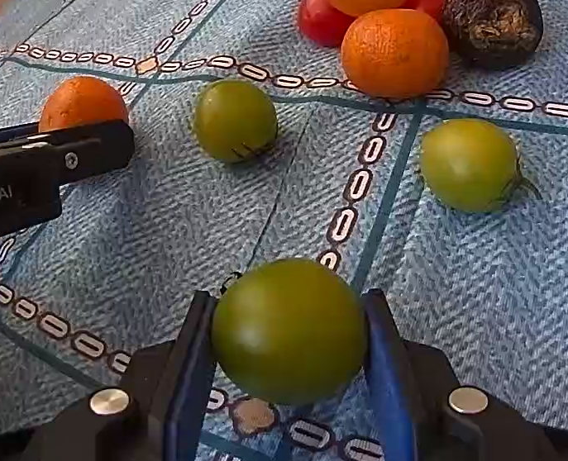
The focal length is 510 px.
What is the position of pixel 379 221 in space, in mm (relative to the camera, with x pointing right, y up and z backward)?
(30, 2, -157)

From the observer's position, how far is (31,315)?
168 mm

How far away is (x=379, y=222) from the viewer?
0.157 metres

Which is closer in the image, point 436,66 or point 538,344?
point 538,344

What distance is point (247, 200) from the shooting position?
17.8cm

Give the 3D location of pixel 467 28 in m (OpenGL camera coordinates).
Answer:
(0.068, 0.073, -0.168)

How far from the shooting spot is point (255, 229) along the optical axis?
17.0cm

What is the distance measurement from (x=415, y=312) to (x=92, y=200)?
130 mm

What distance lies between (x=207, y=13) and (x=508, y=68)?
159 mm

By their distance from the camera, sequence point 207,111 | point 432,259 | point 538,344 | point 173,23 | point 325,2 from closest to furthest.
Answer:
point 538,344 < point 432,259 < point 207,111 < point 325,2 < point 173,23

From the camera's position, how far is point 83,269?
175mm

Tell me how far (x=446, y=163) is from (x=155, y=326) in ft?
0.337

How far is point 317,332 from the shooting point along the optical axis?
4.06 inches

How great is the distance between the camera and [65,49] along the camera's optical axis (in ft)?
0.887

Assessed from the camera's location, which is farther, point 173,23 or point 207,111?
point 173,23

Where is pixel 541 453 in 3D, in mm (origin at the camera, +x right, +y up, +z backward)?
(41, -37, -69)

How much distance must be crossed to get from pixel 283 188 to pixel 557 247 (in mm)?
93

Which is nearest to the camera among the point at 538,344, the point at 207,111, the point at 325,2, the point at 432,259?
the point at 538,344

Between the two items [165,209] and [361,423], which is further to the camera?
[165,209]

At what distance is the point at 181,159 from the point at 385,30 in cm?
9.1

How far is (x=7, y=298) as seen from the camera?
0.175 metres

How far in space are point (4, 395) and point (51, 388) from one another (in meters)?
0.020

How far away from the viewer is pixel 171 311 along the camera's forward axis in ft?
0.527
